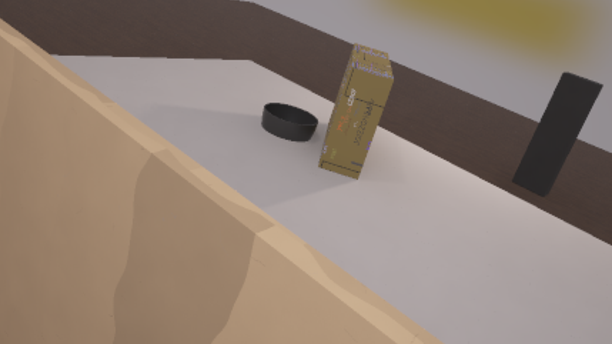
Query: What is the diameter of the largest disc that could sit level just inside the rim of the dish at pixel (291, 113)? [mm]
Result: 93
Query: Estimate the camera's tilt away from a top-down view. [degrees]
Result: 67
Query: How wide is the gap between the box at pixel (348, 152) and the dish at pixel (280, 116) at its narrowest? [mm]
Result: 20
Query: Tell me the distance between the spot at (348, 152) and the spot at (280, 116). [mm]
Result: 206
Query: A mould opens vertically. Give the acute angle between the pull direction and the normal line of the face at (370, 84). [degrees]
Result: 90
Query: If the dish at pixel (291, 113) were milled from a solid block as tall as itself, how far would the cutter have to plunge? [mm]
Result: 29
